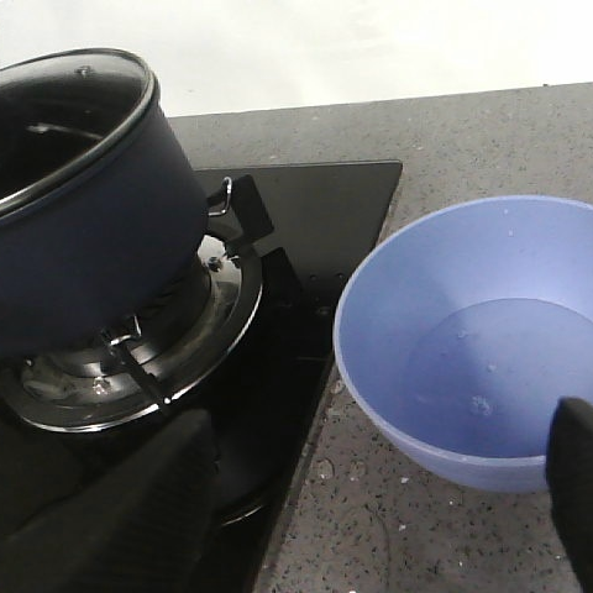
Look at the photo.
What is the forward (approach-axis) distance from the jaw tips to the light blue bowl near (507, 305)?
8.0 inches
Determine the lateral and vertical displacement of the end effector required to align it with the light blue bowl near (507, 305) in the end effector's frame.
right: 2.7 inches; down: 2.2 inches
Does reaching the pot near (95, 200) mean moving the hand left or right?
left
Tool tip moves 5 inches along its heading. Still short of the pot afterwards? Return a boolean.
true
